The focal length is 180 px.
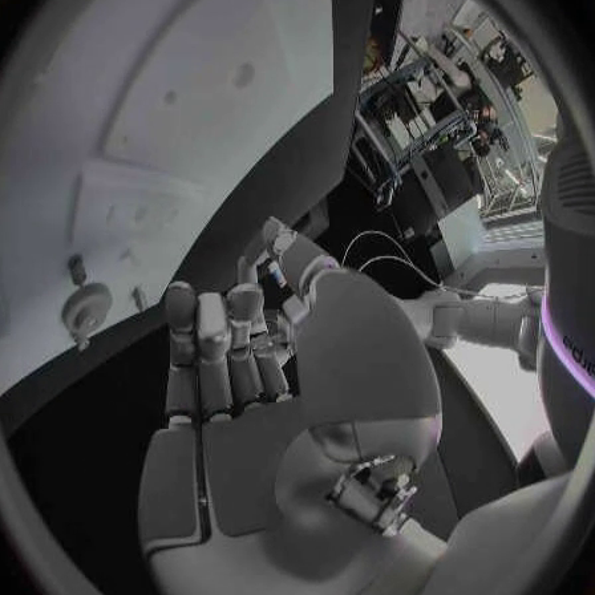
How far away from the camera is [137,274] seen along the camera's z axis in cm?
16.3

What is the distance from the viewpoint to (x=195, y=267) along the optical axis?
314 mm

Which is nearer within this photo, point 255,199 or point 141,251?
point 141,251

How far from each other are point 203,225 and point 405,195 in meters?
1.194

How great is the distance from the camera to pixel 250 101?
0.340ft

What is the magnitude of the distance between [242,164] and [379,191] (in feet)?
3.880

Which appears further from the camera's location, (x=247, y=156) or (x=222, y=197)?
(x=222, y=197)

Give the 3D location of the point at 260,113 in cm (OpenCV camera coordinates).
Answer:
(-3.1, -12.9, 12.3)

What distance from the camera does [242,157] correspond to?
0.527ft

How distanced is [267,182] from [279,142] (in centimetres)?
7.5

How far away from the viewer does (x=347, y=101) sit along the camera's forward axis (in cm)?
19.0

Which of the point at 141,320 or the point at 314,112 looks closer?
the point at 314,112

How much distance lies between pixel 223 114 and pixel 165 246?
0.140 metres

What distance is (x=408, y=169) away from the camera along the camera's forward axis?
2.830 feet

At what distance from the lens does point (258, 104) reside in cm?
11.1

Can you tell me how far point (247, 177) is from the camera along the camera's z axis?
21.2 centimetres

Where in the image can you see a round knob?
(85, 304)

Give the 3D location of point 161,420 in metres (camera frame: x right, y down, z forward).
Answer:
(-0.498, 0.365, 0.485)
